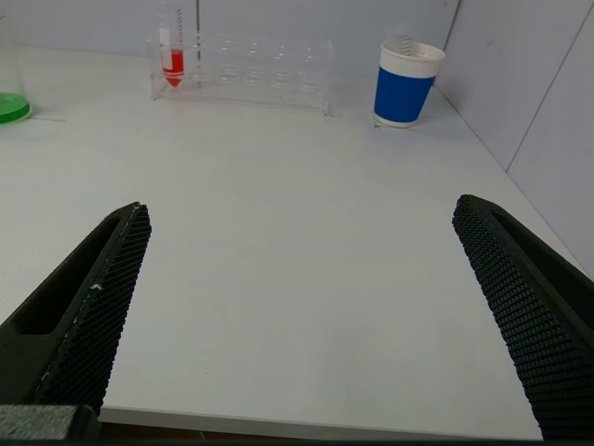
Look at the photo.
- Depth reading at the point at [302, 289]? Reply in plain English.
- Somewhere near 0.284 m.
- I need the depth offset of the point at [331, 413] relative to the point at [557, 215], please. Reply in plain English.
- Close to -0.163 m.
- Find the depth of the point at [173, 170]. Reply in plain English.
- Estimated at 0.388 m.
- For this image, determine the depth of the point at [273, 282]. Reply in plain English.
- Depth: 0.286 m.
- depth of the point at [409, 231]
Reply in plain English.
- It's about 0.353 m away.
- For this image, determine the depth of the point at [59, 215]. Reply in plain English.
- I'd estimate 0.316 m.
